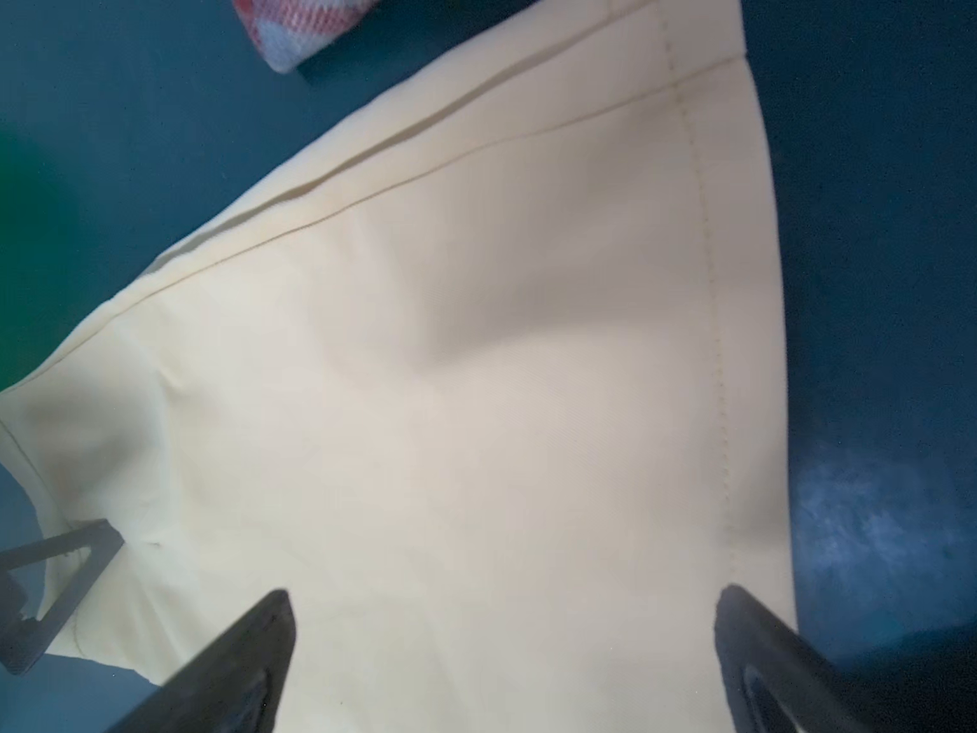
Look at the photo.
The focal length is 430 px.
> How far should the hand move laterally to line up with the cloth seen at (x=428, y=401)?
left by 23 mm
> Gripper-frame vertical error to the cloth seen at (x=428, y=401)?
up by 12 mm
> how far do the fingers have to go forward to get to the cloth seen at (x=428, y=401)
~66 mm
